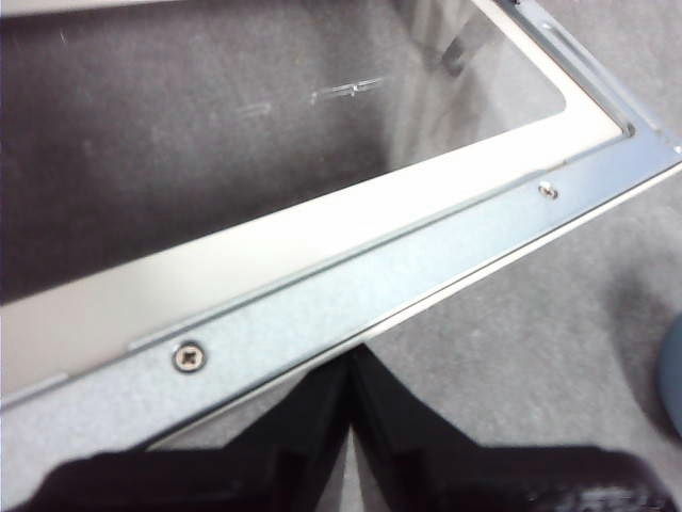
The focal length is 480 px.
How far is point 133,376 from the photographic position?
0.10 metres

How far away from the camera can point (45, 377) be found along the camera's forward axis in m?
0.10

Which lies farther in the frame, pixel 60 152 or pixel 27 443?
pixel 60 152

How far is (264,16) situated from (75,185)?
4.92 inches

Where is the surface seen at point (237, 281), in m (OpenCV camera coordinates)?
(-0.027, 0.006, 0.117)

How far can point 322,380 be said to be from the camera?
0.10 metres

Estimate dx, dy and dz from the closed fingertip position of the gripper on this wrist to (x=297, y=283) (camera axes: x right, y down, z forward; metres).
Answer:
(-0.014, -0.023, -0.005)

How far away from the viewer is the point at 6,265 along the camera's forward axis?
6.61 inches

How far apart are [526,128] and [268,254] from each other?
9.9 cm

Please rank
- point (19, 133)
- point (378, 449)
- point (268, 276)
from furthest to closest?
point (19, 133)
point (268, 276)
point (378, 449)

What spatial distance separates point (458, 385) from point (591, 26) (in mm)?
292

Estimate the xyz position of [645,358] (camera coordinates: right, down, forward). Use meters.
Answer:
(0.184, 0.063, 0.302)

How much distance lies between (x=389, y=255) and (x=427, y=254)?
11mm

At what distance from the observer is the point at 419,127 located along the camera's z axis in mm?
250

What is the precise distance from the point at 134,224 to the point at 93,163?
30mm

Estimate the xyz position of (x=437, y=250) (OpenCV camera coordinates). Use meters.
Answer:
(0.024, -0.002, 0.130)

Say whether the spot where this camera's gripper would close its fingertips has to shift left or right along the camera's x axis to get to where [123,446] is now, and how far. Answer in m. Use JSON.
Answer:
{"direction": "left", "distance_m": 0.045}

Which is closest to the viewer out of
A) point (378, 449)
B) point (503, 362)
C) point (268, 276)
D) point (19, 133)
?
point (378, 449)

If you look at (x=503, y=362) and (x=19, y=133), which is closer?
(x=19, y=133)

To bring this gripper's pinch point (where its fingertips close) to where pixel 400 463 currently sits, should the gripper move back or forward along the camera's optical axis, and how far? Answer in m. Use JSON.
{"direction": "back", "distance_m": 0.057}

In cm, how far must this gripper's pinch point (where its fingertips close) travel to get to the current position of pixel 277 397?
9.0

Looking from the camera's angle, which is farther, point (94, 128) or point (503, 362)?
point (503, 362)

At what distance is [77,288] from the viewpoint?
4.32 inches

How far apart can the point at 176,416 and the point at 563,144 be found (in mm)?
142

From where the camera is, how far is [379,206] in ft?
0.44

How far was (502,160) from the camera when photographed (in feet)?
0.50

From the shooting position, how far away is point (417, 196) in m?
0.14
